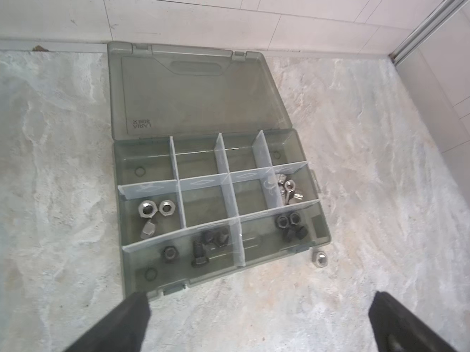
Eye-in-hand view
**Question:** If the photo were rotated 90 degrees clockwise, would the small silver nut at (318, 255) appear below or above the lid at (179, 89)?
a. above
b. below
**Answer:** b. below

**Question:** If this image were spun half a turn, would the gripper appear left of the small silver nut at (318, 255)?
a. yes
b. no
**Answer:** b. no

